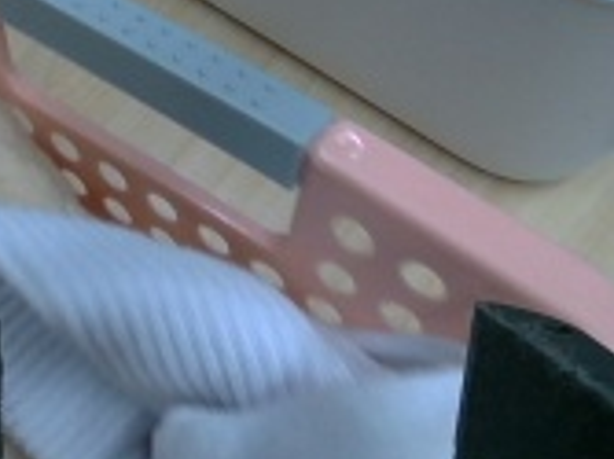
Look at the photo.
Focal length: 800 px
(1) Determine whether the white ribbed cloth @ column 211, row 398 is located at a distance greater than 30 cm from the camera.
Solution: No
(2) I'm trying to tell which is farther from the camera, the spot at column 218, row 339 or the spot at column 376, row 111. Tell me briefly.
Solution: My answer is the spot at column 376, row 111.
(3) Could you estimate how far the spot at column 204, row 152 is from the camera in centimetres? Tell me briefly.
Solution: 23.9 cm or so.
